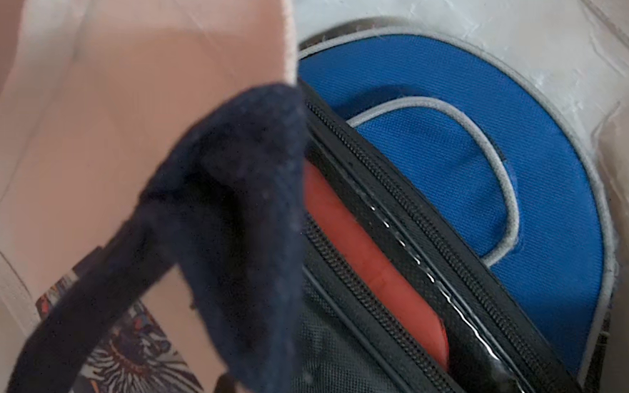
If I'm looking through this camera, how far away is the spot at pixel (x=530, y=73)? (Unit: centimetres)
21.2 cm

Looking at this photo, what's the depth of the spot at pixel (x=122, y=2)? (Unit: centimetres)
9.2 cm

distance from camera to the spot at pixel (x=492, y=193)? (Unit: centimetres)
19.6 cm

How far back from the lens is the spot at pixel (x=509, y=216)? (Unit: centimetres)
19.4 cm

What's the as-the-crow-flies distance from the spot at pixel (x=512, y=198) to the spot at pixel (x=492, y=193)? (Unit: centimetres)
0.7 cm

